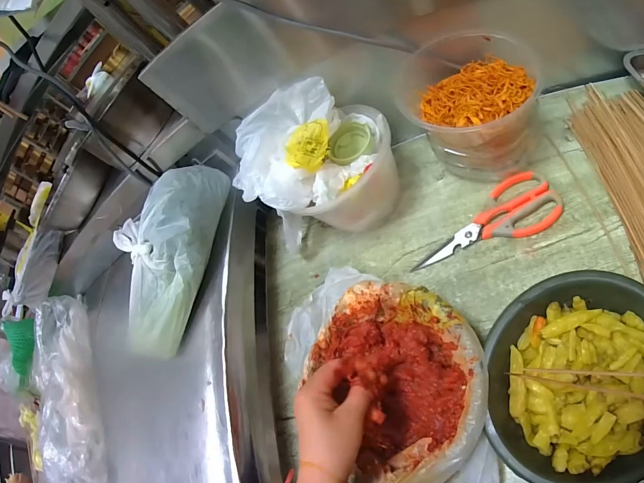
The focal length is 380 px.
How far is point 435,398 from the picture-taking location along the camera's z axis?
0.339m

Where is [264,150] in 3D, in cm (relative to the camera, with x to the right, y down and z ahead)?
(-7.9, -11.8, 47.9)

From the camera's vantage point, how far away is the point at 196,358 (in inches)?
18.25

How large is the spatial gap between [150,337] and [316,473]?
1.048 feet

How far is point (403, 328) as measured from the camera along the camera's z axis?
39.5 centimetres

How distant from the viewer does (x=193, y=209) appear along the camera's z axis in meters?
0.492

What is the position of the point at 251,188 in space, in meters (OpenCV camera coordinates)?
(-0.091, -0.068, 0.465)

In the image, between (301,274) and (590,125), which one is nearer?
(590,125)

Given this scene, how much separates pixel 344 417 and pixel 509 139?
13.67 inches

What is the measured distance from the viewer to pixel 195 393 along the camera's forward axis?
43.9 centimetres

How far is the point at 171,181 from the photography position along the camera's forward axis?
1.651ft

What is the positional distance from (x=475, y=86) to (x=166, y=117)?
0.472 metres

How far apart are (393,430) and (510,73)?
445 millimetres

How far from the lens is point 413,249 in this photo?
478 mm

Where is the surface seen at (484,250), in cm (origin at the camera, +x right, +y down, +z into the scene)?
(19.3, 0.8, 42.2)

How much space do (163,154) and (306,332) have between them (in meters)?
0.354

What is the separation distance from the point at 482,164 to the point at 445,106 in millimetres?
101

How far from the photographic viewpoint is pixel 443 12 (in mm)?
483

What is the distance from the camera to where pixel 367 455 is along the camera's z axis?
35.4cm

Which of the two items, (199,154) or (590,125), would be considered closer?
(590,125)
